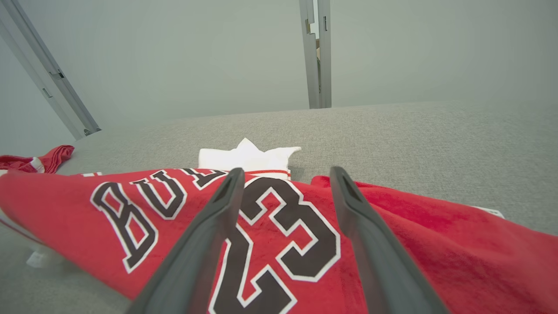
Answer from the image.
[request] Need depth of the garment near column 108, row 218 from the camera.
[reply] About 6.2 in.
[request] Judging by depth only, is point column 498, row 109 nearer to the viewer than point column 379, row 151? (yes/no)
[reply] No.
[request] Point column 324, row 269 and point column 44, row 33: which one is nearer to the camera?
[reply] Point column 324, row 269.
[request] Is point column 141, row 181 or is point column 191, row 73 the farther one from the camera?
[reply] Point column 191, row 73.
